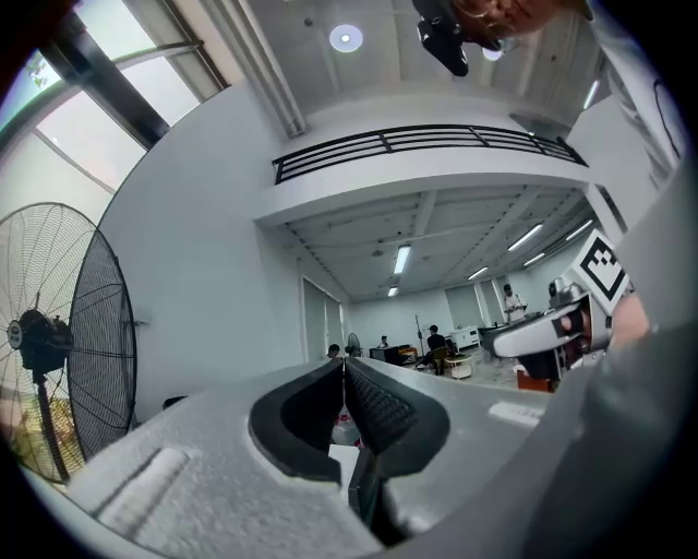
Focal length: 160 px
In this image, the depth of point (x=226, y=334) is roughly 1.05 m.
In this image, the depth of point (x=422, y=142) is roughly 1.78 m.
From the viewpoint of this photo, point (x=377, y=277) is 4.66 m away.
Given point (x=444, y=361) and point (x=452, y=309), the farther one from the lens is point (x=452, y=309).
The Euclidean distance from point (x=452, y=309) to point (x=295, y=314) measures 5.39 m.
The range from the camera to point (x=471, y=193) is 1.95 m.
The actual distance between point (x=377, y=277) and point (x=471, y=193) is close to 3.14 m.
